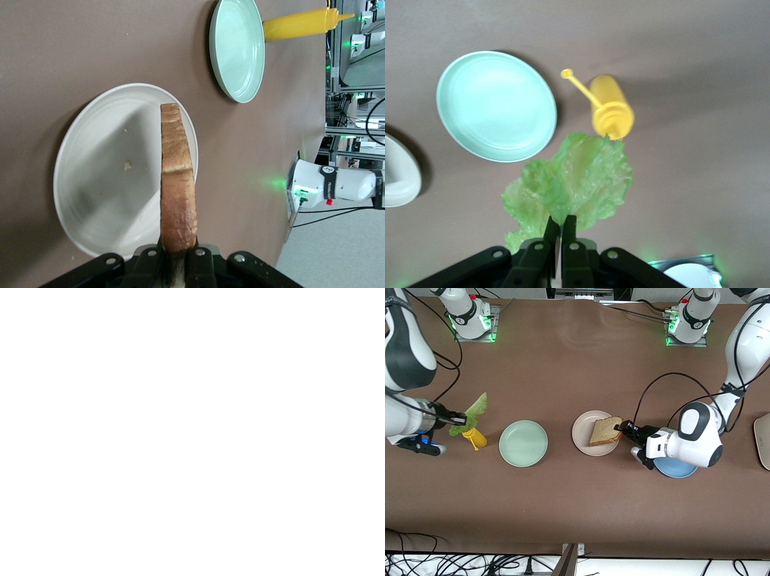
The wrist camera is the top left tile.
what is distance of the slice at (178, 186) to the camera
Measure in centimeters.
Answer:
~11 cm
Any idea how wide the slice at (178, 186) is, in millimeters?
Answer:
~16 mm
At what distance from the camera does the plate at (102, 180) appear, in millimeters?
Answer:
~243 mm
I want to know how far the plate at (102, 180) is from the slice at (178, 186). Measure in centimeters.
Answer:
~16 cm
